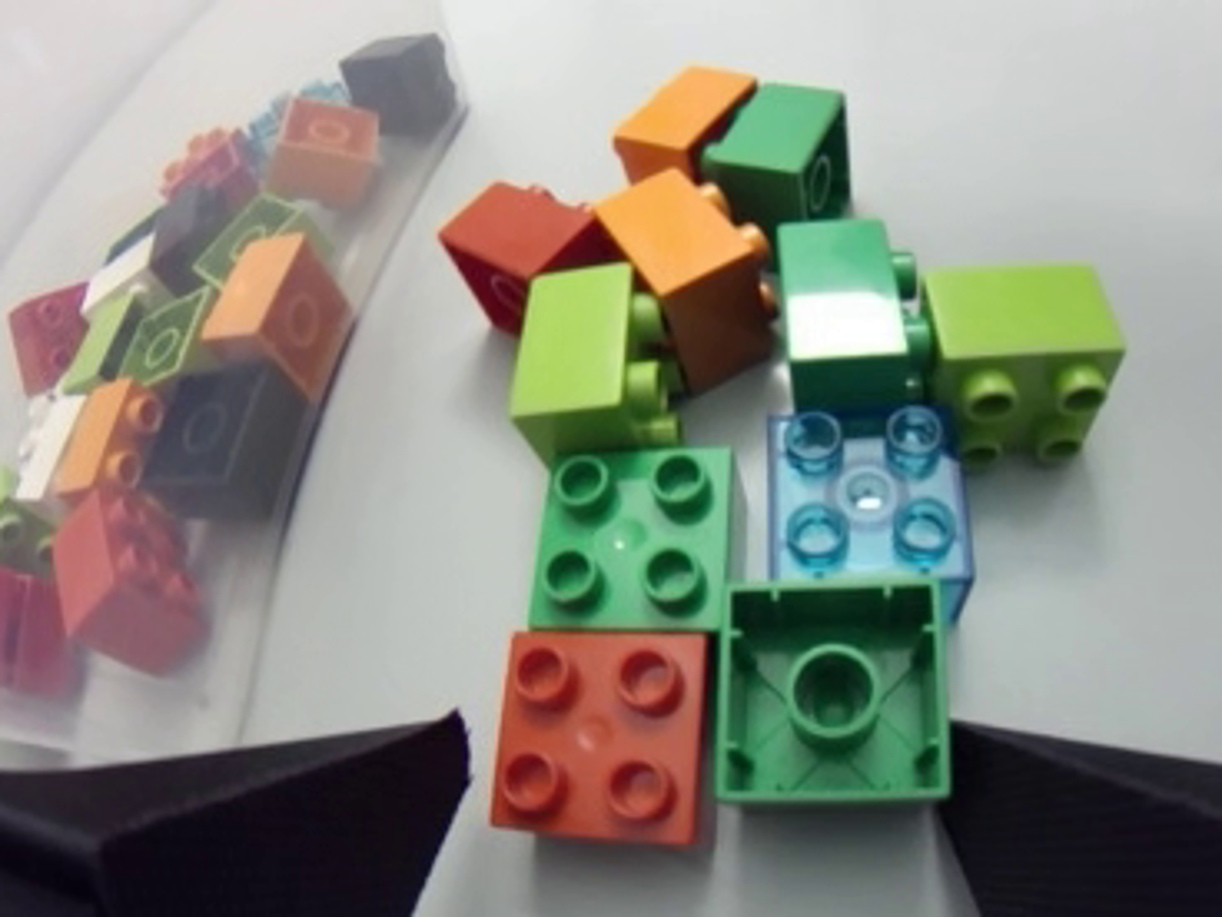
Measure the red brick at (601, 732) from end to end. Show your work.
Actual size ≈ 3.1 cm
Endpoints: (599, 843), (604, 634)
Size in pixels = √((604 − 599)² + (843 − 634)²) = 209 px
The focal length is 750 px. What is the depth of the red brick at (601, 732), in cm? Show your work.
Depth = focal length × actual size ÷ size in pixels = 750 × 3.1 ÷ 209 = 11.1 cm
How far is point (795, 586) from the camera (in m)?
0.103
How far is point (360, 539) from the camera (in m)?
0.152
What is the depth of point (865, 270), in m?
0.116
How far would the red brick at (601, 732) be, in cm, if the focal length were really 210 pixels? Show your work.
Depth = focal length × actual size ÷ size in pixels = 210 × 3.1 ÷ 209 = 3.1 cm
